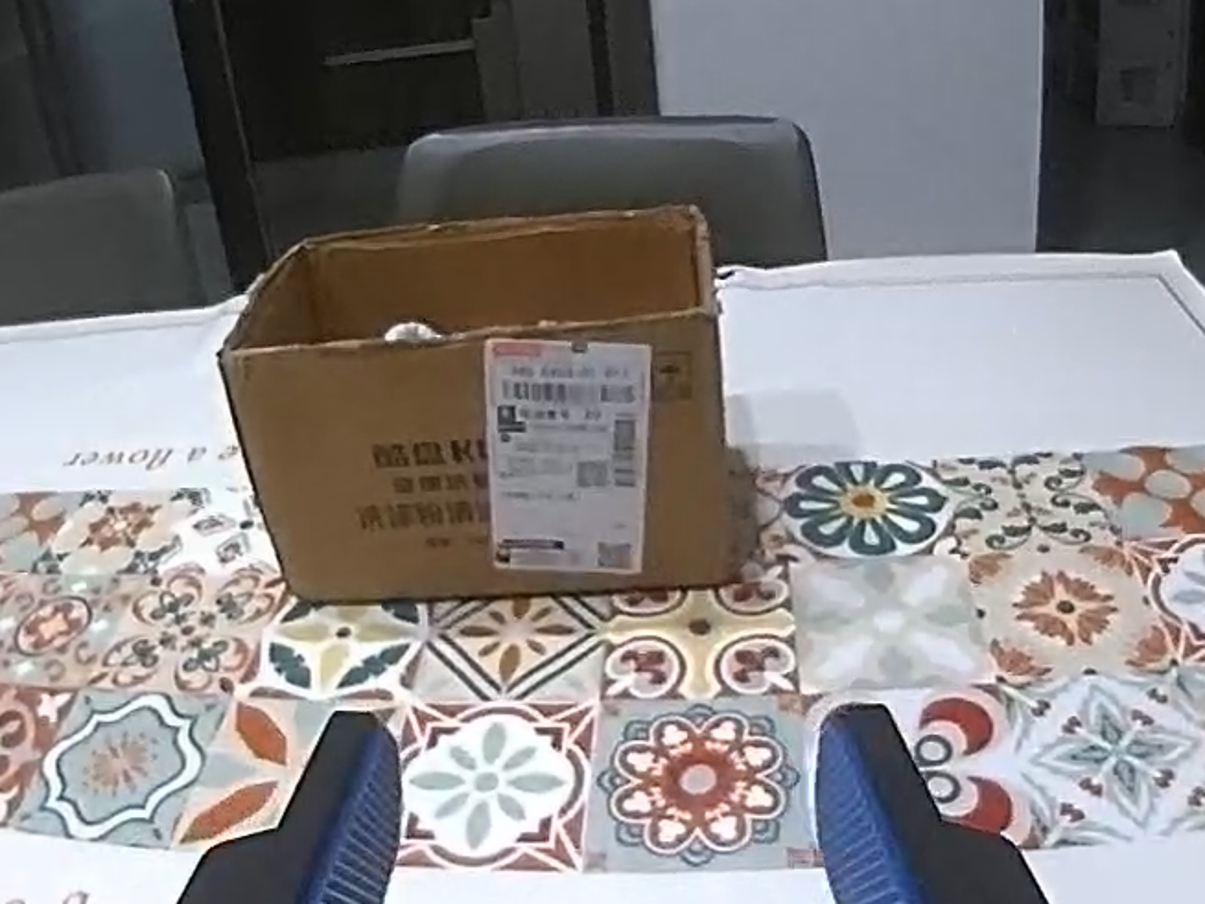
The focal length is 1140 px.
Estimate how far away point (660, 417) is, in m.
0.510
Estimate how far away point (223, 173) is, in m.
1.852
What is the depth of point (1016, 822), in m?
0.416
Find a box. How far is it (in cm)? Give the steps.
Location: (398, 461)
Opposite edges: (237, 429), (721, 393)
Apparent size = √((721 − 237)² + (429 − 393)²) = 485 px
True size ≈ 22.7 cm
Distance from the camera = focal length × true size ÷ apparent size = 1140 × 22.7 ÷ 485 = 53.4 cm
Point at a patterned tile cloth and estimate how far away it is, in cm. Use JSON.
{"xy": [1115, 645], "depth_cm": 49.3}
